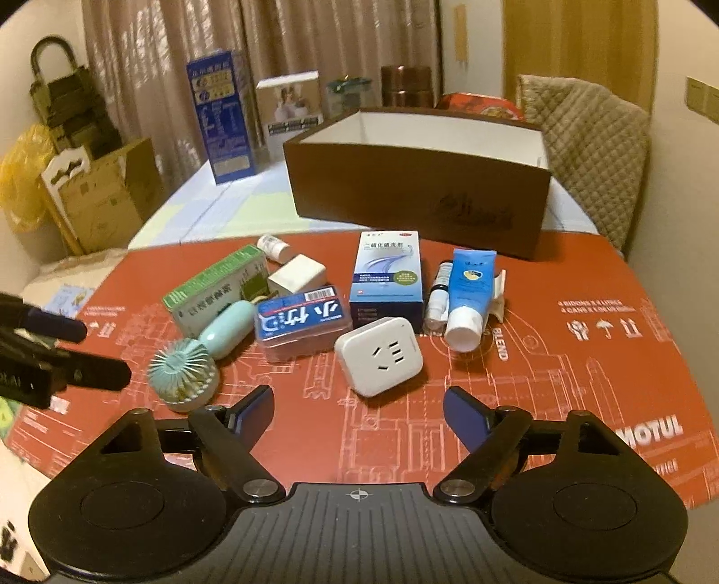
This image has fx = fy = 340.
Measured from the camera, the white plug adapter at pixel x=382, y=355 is 24.8 cm away.
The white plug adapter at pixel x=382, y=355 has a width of 6.1 cm.
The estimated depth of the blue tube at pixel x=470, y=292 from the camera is 28.0 cm.
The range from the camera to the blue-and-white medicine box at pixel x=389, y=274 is 31.3 cm.
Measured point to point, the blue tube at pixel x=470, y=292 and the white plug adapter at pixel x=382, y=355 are 9.8 cm apart.
